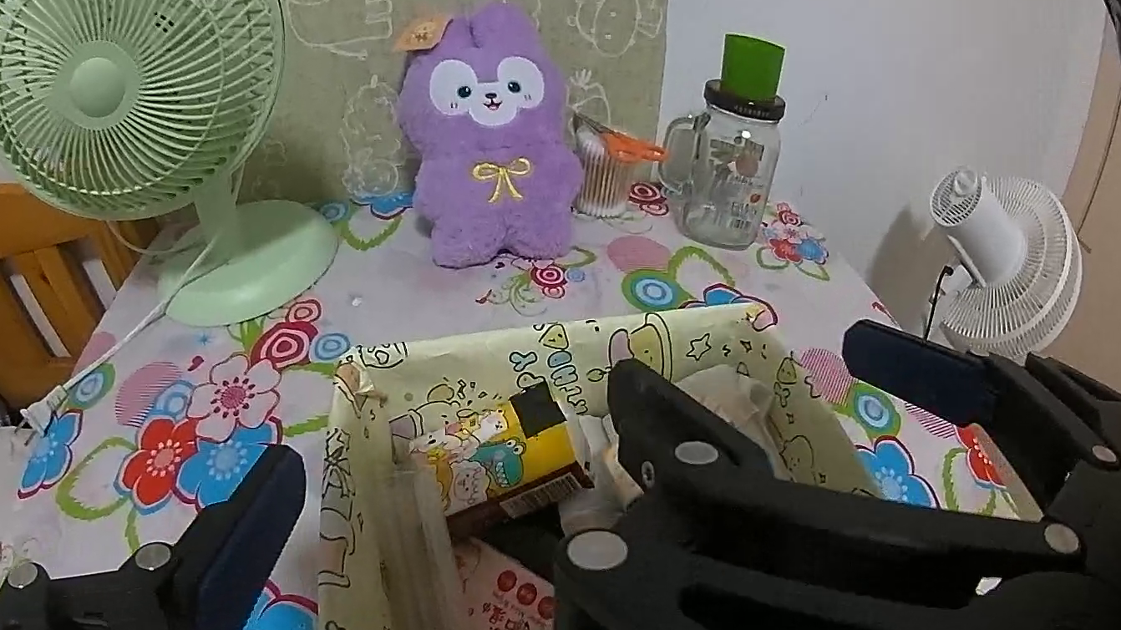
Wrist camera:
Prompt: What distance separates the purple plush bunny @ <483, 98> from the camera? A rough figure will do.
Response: 38 centimetres

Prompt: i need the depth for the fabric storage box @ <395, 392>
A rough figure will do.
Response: 22 centimetres

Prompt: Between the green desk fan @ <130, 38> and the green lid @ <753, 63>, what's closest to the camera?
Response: the green desk fan

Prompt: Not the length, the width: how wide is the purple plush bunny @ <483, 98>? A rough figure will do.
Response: 12 centimetres

